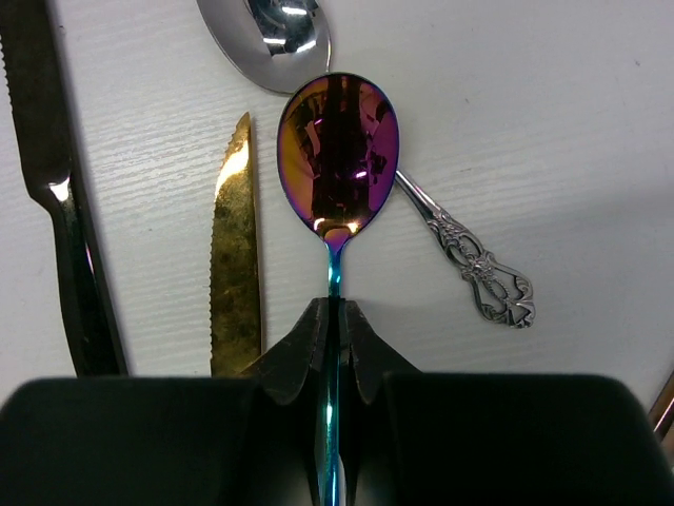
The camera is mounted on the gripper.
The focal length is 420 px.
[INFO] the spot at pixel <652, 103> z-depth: 6 inches.
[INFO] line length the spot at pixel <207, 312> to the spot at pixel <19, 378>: 3 inches.
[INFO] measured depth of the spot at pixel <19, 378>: 6 inches.
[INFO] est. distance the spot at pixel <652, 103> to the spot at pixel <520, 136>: 2 inches.
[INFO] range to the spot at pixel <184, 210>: 6 inches.
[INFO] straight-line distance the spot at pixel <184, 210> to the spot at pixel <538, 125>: 5 inches.
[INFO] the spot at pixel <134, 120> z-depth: 6 inches.
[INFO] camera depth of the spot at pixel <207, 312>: 6 inches.
